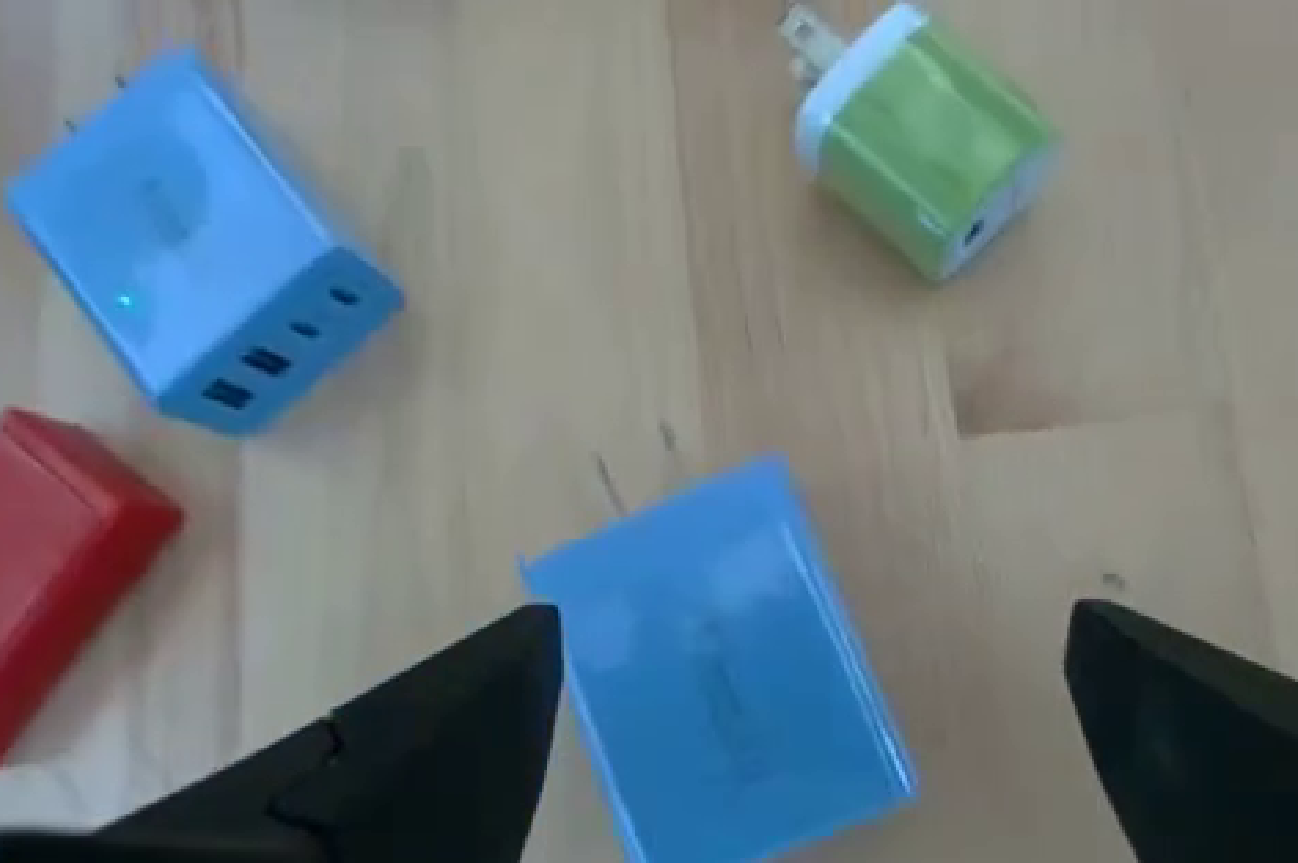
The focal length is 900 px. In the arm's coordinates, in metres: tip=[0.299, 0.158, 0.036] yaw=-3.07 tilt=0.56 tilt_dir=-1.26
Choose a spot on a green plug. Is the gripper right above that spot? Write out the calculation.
Green plug: pixel (925, 138)
Spot straight below the gripper: (836, 647)
Gap right in the picture ≈ 0.015 m
Gap up in the picture ≈ 0.080 m
Picture right, in the arm's axes = (cos(yaw), sin(yaw)) = (cos(-3.07), sin(-3.07)) = (-0.997, -0.072)
Picture up, in the arm's axes = (-sin(yaw), cos(yaw)) = (0.072, -0.997)
Move = gap right × picture right + gap up × picture up = 0.015 × (-0.997, -0.072) + 0.080 × (0.072, -0.997) = (-0.009, -0.081) m
Goal = tip + move = (0.299, 0.158) + (-0.009, -0.081) = (0.290, 0.077) m
Length of the move = √((-0.009)² + (-0.081)²) = 0.081 m
Lined up (within 0.02 m)? 0.081 ≥ 0.02, so no
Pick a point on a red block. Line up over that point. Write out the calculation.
Red block: pixel (4, 586)
Spot straight below the gripper: (836, 647)
Gap right in the picture ≈ -0.155 m
Gap up in the picture ≈ 0.010 m
Picture right, in the arm's axes = (cos(yaw), sin(yaw)) = (cos(-3.07), sin(-3.07)) = (-0.997, -0.072)
Picture up, in the arm's axes = (-sin(yaw), cos(yaw)) = (0.072, -0.997)
Move = gap right × picture right + gap up × picture up = -0.155 × (-0.997, -0.072) + 0.010 × (0.072, -0.997) = (0.155, 0.001) m
Goal = tip + move = (0.299, 0.158) + (0.155, 0.001) = (0.454, 0.159) m
Length of the move = √(0.155² + 0.001²) = 0.155 m
Lined up already (within 0.02 m)? 0.155 ≥ 0.02, so no
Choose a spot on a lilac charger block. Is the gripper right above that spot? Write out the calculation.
Lilac charger block: pixel (721, 677)
Spot straight below the gripper: (836, 647)
Gap right in the picture ≈ -0.017 m
Gap up in the picture ≈ -0.005 m
Picture right, in the arm's axes = (cos(yaw), sin(yaw)) = (cos(-3.07), sin(-3.07)) = (-0.997, -0.072)
Picture up, in the arm's axes = (-sin(yaw), cos(yaw)) = (0.072, -0.997)
Move = gap right × picture right + gap up × picture up = -0.017 × (-0.997, -0.072) + (-0.005) × (0.072, -0.997) = (0.017, 0.006) m
Goal = tip + move = (0.299, 0.158) + (0.017, 0.006) = (0.316, 0.164) m
Length of the move = √(0.017² + 0.006²) = 0.018 m
Lined up (within 0.02 m)? 0.018 < 0.02, so yes
